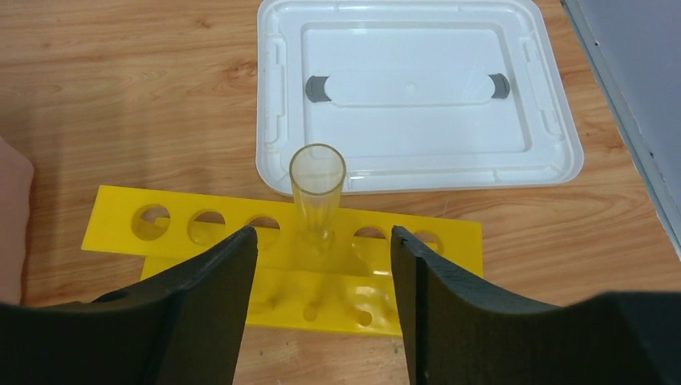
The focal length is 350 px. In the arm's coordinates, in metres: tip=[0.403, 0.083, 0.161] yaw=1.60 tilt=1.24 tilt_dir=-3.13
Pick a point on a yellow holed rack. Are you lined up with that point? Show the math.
Yellow holed rack: pixel (324, 293)
Spot straight below the gripper: (322, 257)
Offset right in the image ~ 0.003 m
Offset up in the image ~ -0.014 m
Image right, in the arm's axes = (cos(yaw), sin(yaw)) = (cos(1.60), sin(1.60)) = (-0.029, 1.000)
Image up, in the arm's axes = (-sin(yaw), cos(yaw)) = (-1.000, -0.029)
Move = offset right * image right + offset up * image up = 0.003 * (-0.029, 1.000) + (-0.014) * (-1.000, -0.029) = (0.014, 0.003) m
Target = tip + move = (0.403, 0.083) + (0.014, 0.003) = (0.417, 0.086) m
Distance to move = sqrt(0.014**2 + 0.003**2) = 0.014 m
Lined up (within 0.02 m)? 0.014 < 0.02, so yes
